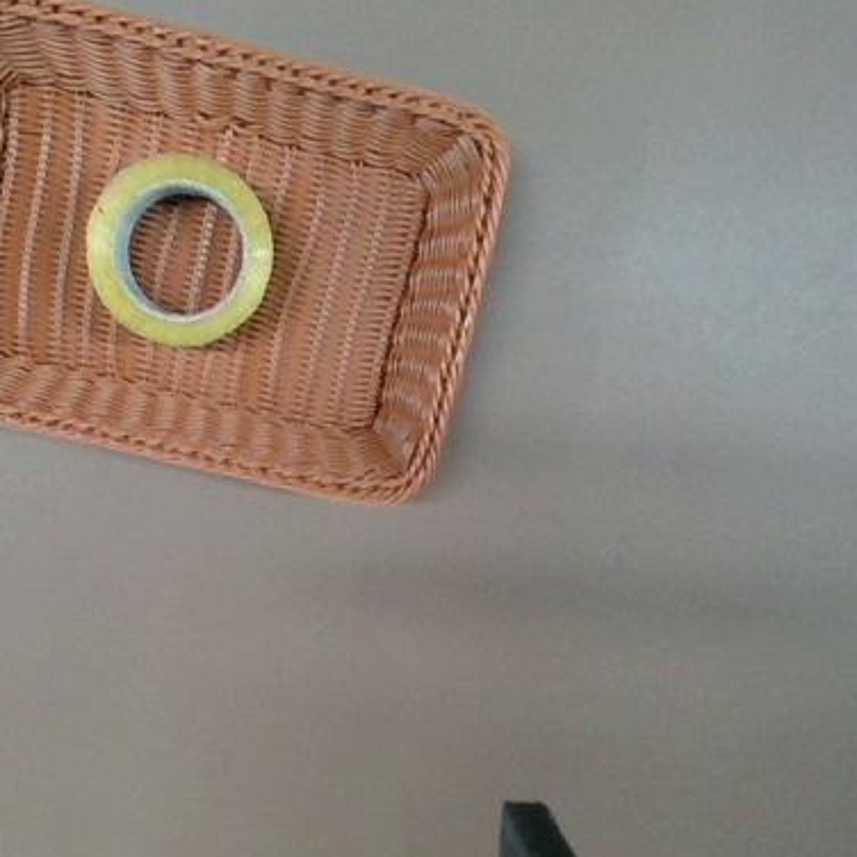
### Looking at the picture, what's the actual width of the tape? [centimeters]
11.4 cm

### How far from the camera would you say the tape is? [centimeters]
54.1 cm

### For this image, determine the depth of the basket. [centimeters]
57.2 cm

